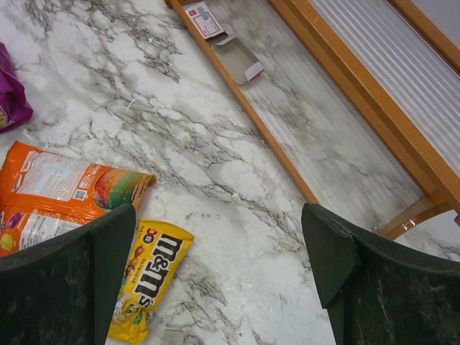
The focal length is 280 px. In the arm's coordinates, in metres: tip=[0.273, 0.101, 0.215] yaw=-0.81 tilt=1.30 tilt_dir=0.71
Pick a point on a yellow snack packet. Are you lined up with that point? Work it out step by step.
Yellow snack packet: at (162, 244)
Spot straight below the gripper: (195, 258)
Gap right in the picture ≈ -0.037 m
Gap up in the picture ≈ 0.012 m
Picture right, in the arm's axes = (cos(yaw), sin(yaw)) = (cos(-0.81), sin(-0.81)) = (0.689, -0.724)
Picture up, in the arm's axes = (-sin(yaw), cos(yaw)) = (0.724, 0.689)
Move = gap right × picture right + gap up × picture up = -0.037 × (0.689, -0.724) + 0.012 × (0.724, 0.689) = (-0.017, 0.035) m
Target = tip + move = (0.273, 0.101) + (-0.017, 0.035) = (0.256, 0.136) m
Distance to move = √((-0.017)² + 0.035²) = 0.039 m
Lined up (within 0.02 m)? 0.039 ≥ 0.02, so no
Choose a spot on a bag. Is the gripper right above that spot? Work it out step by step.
Bag: at (53, 193)
Spot straight below the gripper: (195, 258)
Gap right in the picture ≈ -0.154 m
Gap up in the picture ≈ 0.061 m
Picture right, in the arm's axes = (cos(yaw), sin(yaw)) = (cos(-0.81), sin(-0.81)) = (0.689, -0.724)
Picture up, in the arm's axes = (-sin(yaw), cos(yaw)) = (0.724, 0.689)
Move = gap right × picture right + gap up × picture up = -0.154 × (0.689, -0.724) + 0.061 × (0.724, 0.689) = (-0.062, 0.154) m
Target = tip + move = (0.273, 0.101) + (-0.062, 0.154) = (0.211, 0.255) m
Distance to move = √((-0.062)² + 0.154²) = 0.166 m
Lined up (within 0.02 m)? 0.166 ≥ 0.02, so no
